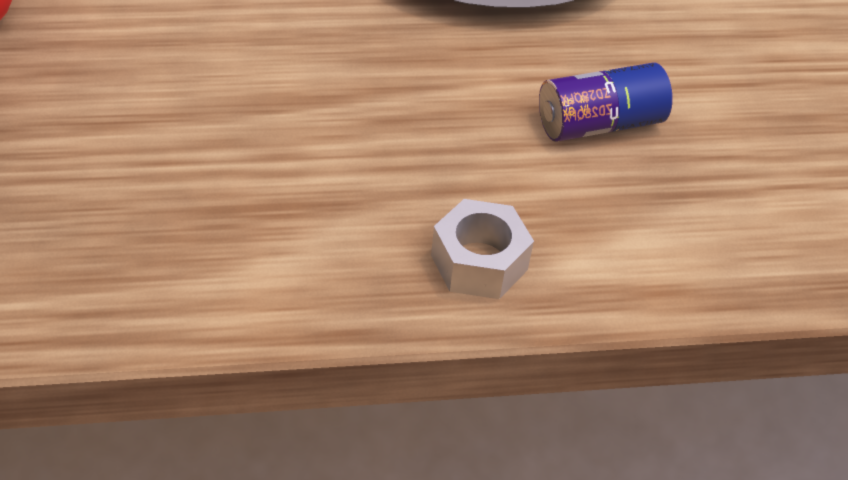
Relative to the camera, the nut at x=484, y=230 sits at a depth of 40 centimeters.
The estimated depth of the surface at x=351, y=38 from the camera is 48 centimeters.
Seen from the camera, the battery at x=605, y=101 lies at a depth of 43 centimeters.
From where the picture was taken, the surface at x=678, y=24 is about 51 centimeters away.
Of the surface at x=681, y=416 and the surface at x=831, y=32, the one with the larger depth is the surface at x=681, y=416.
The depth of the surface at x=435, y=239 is 39 centimeters.
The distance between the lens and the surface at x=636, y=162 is 44 centimeters.
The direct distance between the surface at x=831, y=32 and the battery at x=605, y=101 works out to 15 centimeters.
